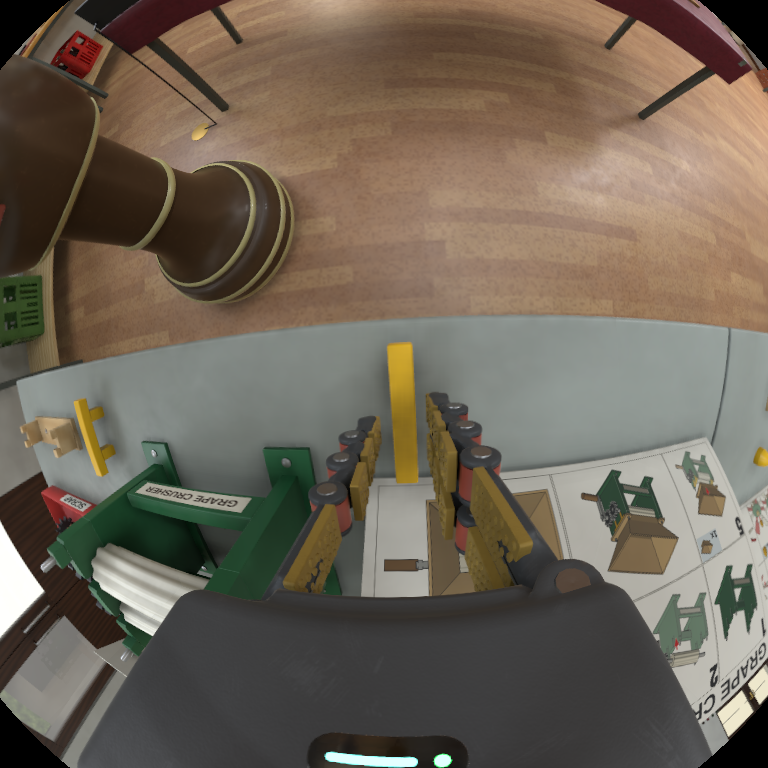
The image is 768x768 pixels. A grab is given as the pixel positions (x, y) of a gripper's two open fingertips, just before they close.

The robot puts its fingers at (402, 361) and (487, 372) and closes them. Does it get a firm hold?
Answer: No

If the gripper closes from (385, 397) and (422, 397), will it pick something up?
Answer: Yes

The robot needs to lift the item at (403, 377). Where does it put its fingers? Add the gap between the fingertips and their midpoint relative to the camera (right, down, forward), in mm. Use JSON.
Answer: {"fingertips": [[379, 407], [429, 405]], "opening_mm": 38, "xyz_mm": [16, 17, 222]}

